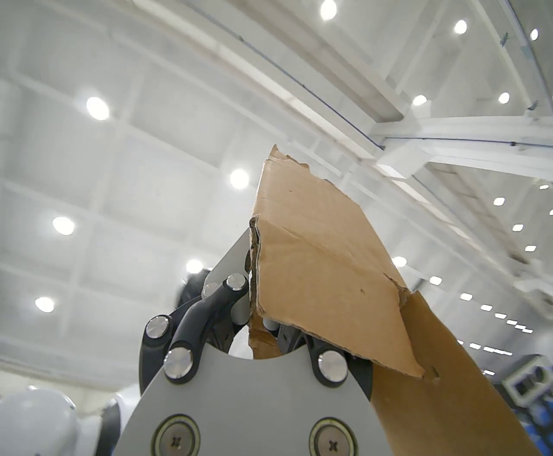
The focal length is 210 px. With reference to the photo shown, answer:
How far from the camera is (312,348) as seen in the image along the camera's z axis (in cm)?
6.5

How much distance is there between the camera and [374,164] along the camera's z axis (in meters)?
3.650

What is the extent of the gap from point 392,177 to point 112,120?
4802 mm

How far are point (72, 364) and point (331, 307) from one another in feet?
20.841

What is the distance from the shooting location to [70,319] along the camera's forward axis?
3978 millimetres

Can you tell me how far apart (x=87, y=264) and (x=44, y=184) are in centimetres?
150.4

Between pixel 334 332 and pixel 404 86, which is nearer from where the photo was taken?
pixel 334 332

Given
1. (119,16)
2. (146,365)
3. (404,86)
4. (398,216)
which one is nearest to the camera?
(146,365)

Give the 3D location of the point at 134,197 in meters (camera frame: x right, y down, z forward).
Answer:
(-2.145, -0.439, 3.584)

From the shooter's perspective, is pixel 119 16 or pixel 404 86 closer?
pixel 119 16

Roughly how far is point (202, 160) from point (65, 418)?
3.627m

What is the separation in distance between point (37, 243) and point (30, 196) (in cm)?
83.9

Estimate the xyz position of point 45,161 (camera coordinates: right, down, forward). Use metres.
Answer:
(-3.361, -0.984, 3.189)

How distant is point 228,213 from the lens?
392.2 centimetres

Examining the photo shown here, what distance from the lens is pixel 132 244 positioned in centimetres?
381.0

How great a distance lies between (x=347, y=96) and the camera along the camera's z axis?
3.502 metres

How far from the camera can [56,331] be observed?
3977 mm

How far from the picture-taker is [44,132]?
306.6cm

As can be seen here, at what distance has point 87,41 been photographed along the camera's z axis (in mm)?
2808

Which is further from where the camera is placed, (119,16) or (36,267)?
(36,267)

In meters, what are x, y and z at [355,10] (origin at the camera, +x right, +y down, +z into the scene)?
(1.548, -3.372, 2.965)

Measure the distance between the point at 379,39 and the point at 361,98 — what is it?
3.400 feet

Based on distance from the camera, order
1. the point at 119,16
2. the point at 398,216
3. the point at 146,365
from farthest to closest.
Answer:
the point at 398,216 → the point at 119,16 → the point at 146,365
